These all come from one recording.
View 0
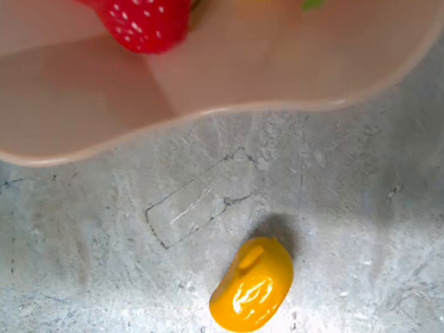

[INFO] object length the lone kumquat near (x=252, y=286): 0.038 meters
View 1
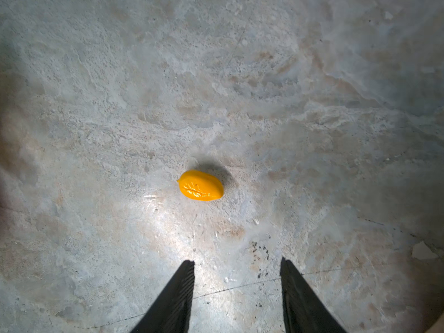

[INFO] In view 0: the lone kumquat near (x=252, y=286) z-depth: 0.148 meters
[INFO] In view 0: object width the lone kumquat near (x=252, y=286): 0.024 meters
